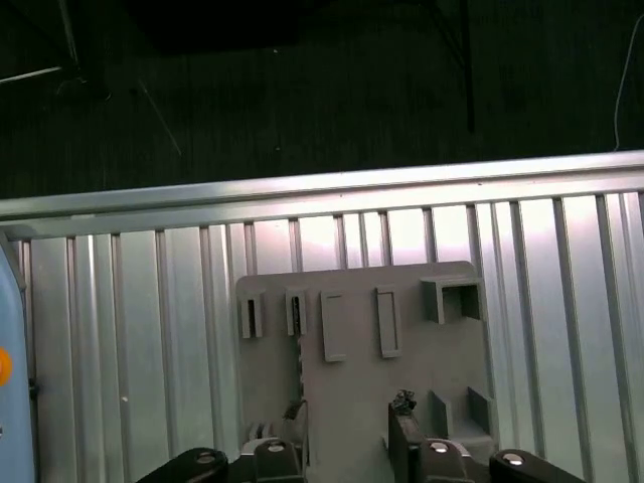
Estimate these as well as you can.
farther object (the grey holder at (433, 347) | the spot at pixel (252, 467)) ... grey holder at (433, 347)
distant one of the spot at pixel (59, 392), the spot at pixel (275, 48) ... spot at pixel (275, 48)
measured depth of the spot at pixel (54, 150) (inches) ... 46
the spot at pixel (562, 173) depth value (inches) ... 14
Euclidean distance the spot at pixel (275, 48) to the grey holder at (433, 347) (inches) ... 44
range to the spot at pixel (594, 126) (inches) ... 47
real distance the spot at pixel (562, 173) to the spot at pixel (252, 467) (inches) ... 15
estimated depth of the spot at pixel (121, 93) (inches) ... 46
